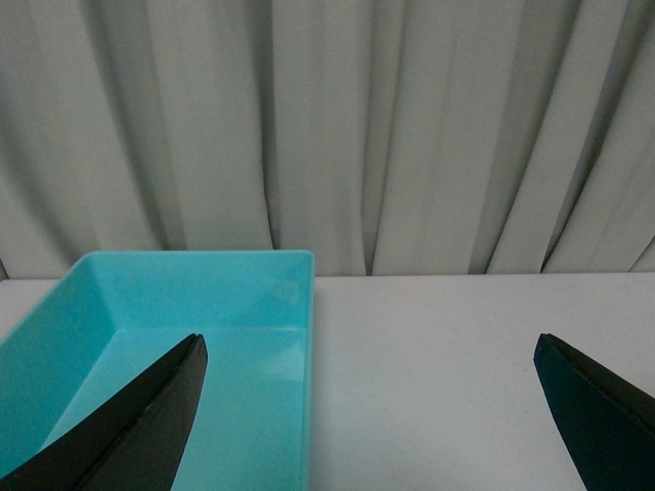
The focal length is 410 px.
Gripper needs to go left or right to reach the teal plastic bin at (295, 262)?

The teal plastic bin at (295, 262) is positioned to the gripper's left.

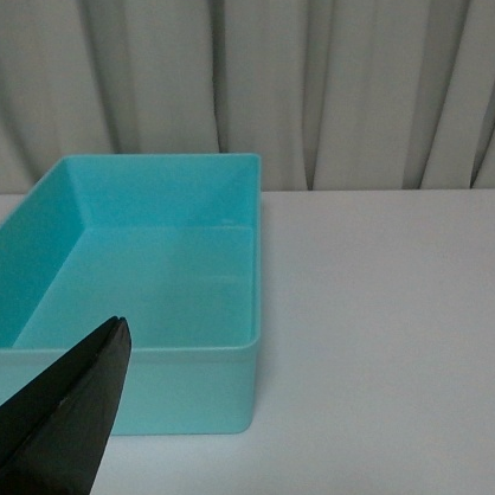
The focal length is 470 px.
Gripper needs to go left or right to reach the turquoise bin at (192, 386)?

The turquoise bin at (192, 386) is positioned to the gripper's left.

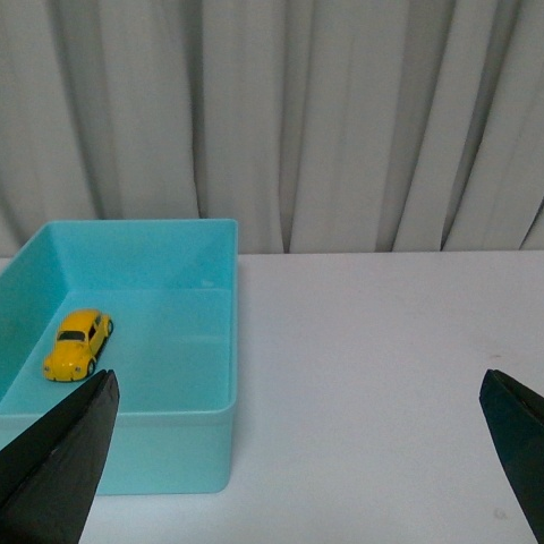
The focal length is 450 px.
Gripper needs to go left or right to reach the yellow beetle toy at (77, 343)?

The yellow beetle toy at (77, 343) is positioned to the gripper's left.

